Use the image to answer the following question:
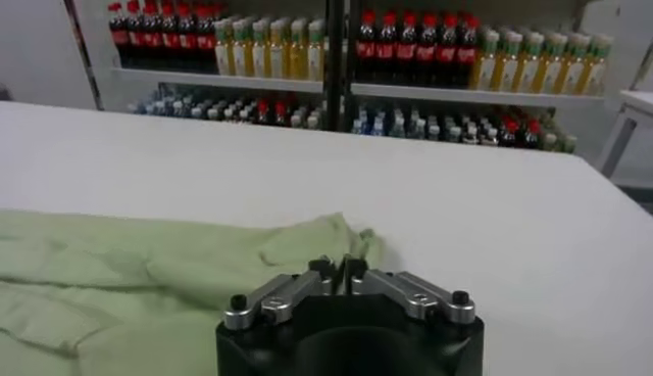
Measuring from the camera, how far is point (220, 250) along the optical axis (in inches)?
12.81

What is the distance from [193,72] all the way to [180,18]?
0.630 ft

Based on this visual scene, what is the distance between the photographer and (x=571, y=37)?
3.722 ft

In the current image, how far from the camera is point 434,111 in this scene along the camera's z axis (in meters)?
1.466

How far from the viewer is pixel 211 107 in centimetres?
148.6

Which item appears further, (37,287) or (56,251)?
(56,251)

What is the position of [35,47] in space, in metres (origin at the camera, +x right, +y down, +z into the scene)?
(-1.786, -0.873, 2.034)

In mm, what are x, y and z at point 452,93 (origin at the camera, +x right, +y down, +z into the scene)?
(438, -353, 1209)

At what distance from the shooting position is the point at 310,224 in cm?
33.6

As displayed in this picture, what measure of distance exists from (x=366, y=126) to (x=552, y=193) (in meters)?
0.970

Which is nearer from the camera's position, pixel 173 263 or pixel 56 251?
pixel 173 263

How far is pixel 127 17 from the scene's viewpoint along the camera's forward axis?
4.216 ft

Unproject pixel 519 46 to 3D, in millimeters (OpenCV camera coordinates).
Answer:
(657, -504, 1164)

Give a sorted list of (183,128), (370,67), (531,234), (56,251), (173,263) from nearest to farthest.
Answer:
(173,263), (56,251), (531,234), (183,128), (370,67)

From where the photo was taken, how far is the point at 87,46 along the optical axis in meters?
1.265

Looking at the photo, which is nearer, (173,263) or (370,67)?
(173,263)

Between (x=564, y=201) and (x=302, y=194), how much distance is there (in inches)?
13.43

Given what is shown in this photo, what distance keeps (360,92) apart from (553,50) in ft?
2.165

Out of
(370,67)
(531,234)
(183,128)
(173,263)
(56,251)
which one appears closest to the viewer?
(173,263)

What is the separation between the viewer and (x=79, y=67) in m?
2.057

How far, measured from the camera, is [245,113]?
138.9cm

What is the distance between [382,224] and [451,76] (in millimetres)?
1033

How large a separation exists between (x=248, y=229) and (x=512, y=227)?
11.75 inches
